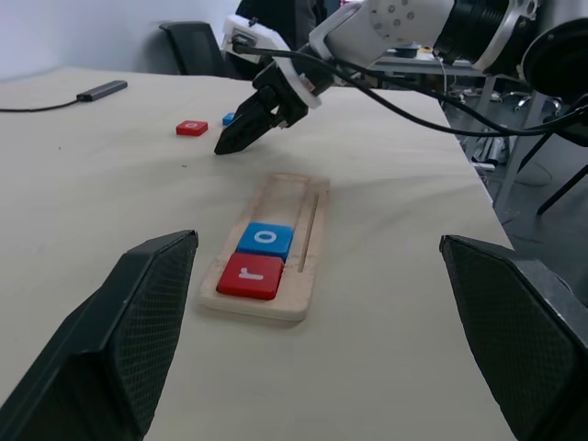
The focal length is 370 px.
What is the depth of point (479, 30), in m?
0.300
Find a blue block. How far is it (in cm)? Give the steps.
Location: (266, 239)
Edges: (242, 235), (289, 244)
Span in the image = sqrt((289 - 242)**2 + (244 - 235)**2) = 48 px
Physical span ~ 3.5 cm
Depth = focal length * physical span / span in the image = 370 * 3.5 / 48 = 27.0 cm
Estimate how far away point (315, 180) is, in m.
0.373
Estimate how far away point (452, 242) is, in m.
0.098
